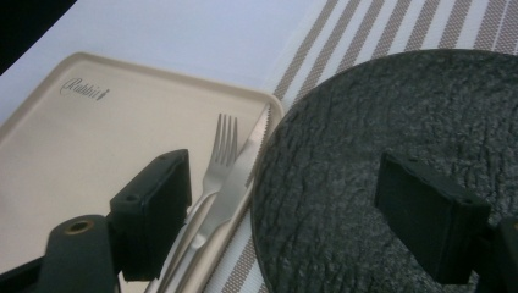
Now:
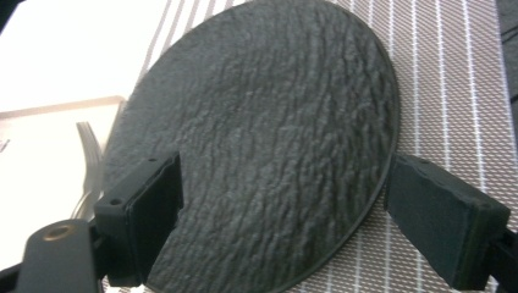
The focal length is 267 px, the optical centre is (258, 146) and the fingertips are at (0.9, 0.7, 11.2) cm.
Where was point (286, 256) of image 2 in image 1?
out of view
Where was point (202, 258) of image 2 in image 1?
out of view
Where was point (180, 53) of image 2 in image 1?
[364, 77]
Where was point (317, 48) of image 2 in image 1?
out of view
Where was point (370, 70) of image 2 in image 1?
out of view
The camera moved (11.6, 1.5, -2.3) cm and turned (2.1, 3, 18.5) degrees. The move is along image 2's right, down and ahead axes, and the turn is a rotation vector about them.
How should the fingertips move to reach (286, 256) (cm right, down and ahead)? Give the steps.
Same point in image 1: out of view, so can't triangulate
Estimated depth ≈ 12.9 cm
Right of the camera = (x − centre x) × depth ÷ focal length = (286 − 258) × 12.9 ÷ 267 = 1.4 cm
Down from the camera = (y − centre y) × depth ÷ focal length = (256 − 146) × 12.9 ÷ 267 = 5.3 cm
From the fingertips = (right, down, depth) − fingertips = (1.4, 5.3, 12.9) − (0.9, 0.7, 11.2) = (0.5, 4.6, 1.7) cm
Between the fingers? no
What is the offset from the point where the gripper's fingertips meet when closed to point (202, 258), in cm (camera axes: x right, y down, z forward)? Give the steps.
Same point in image 1: out of view, so can't triangulate
Estimated depth ≈ 15.2 cm
Right of the camera = (x − centre x) × depth ÷ focal length = (202 − 258) × 15.2 ÷ 267 = -3.2 cm
Down from the camera = (y − centre y) × depth ÷ focal length = (258 − 146) × 15.2 ÷ 267 = 6.4 cm
From the fingertips = (right, down, depth) − fingertips = (-3.2, 6.4, 15.2) − (0.9, 0.7, 11.2) = (-4.1, 5.7, 4.0) cm
Between the fingers? no
